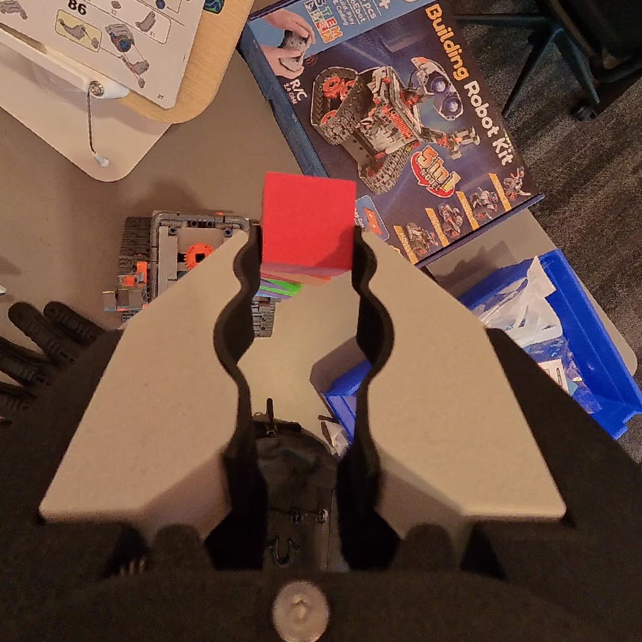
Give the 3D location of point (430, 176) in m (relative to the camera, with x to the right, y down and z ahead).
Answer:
(0.122, -0.164, 0.528)

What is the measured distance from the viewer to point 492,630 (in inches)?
2.04

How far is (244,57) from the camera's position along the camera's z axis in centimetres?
52.9

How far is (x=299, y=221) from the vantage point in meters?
0.132

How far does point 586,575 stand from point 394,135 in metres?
0.516

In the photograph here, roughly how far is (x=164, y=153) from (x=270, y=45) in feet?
0.540

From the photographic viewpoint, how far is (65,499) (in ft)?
0.213

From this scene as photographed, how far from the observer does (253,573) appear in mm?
55

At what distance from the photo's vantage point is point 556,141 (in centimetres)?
181.0

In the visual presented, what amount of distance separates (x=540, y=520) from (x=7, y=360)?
533 mm

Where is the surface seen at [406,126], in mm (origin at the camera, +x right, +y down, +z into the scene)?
(94, -219, 518)

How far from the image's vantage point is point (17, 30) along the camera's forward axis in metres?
0.329

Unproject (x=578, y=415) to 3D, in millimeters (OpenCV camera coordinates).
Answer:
(41, 14, 79)

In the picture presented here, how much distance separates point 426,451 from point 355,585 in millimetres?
24

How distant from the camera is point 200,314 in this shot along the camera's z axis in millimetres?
96

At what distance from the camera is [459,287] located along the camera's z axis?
61.0cm
